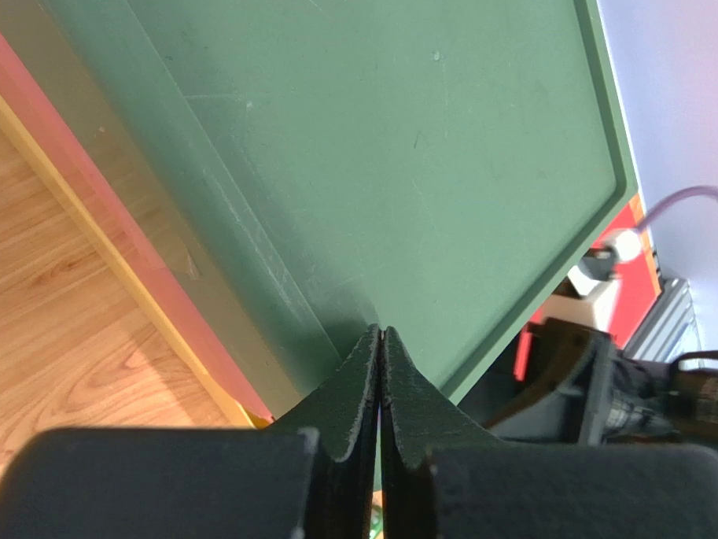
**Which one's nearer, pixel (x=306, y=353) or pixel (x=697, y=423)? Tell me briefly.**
pixel (x=306, y=353)

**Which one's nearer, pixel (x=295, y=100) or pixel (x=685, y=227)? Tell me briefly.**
pixel (x=295, y=100)

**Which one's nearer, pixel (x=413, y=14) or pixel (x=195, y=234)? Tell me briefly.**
pixel (x=195, y=234)

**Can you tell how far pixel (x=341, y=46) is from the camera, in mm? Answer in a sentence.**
It's about 157 millimeters away.

